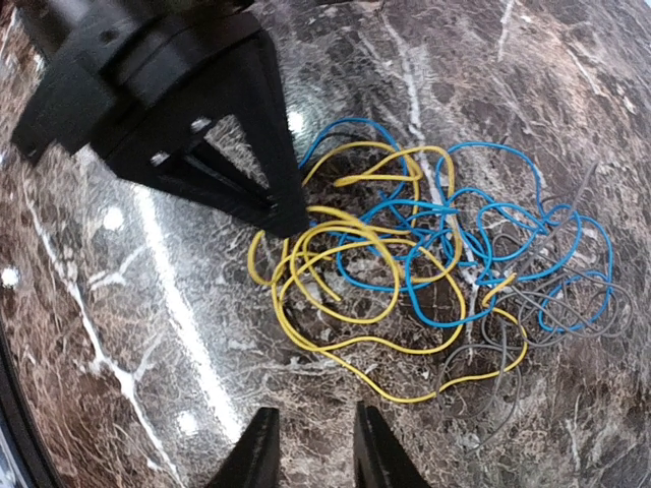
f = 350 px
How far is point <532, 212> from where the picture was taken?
18 centimeters
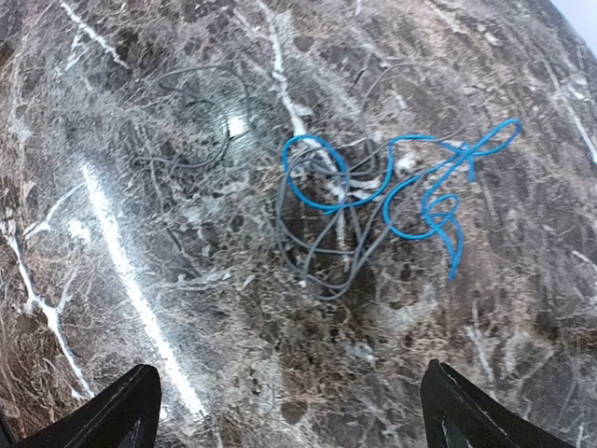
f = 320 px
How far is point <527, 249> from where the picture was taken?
18 centimeters
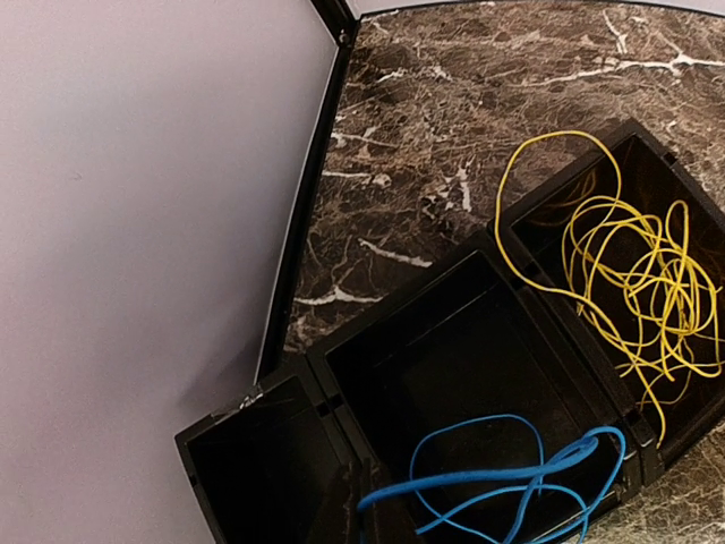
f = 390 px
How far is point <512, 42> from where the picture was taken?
31 centimeters
